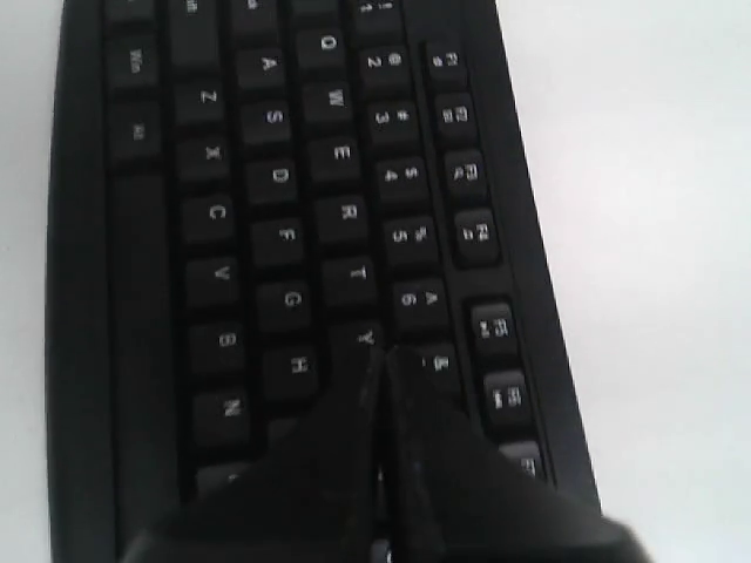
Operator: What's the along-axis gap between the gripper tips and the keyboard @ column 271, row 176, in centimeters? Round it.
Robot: 7 cm.
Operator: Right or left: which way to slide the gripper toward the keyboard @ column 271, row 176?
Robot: Left.
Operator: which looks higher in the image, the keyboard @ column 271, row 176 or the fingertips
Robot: The keyboard @ column 271, row 176.
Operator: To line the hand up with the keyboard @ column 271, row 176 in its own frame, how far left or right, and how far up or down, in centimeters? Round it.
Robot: 3 cm to the left, 4 cm up.
